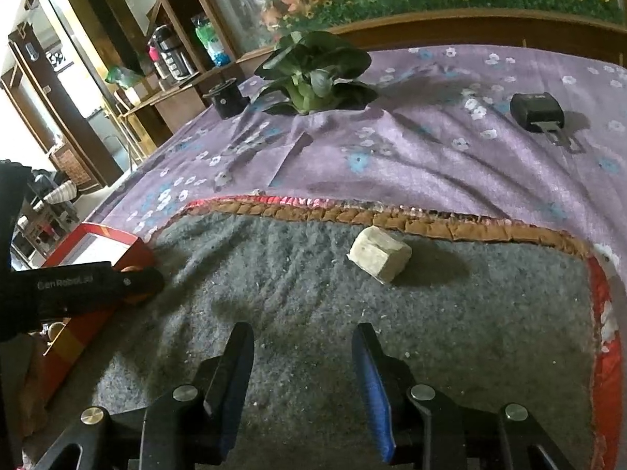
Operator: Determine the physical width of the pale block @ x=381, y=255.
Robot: Maybe 3.3 centimetres.
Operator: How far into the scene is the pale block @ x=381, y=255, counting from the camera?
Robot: Somewhere near 16.9 centimetres.
